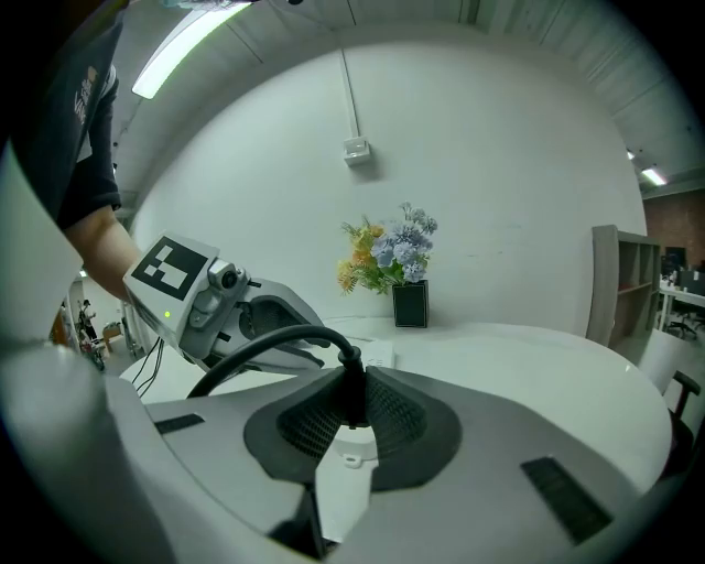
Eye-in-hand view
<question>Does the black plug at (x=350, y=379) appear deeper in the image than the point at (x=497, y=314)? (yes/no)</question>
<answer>no</answer>
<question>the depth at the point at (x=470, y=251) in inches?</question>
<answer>about 19.3 inches</answer>
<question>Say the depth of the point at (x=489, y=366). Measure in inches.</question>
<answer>about 8.9 inches</answer>
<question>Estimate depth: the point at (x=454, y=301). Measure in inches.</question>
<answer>about 20.4 inches</answer>
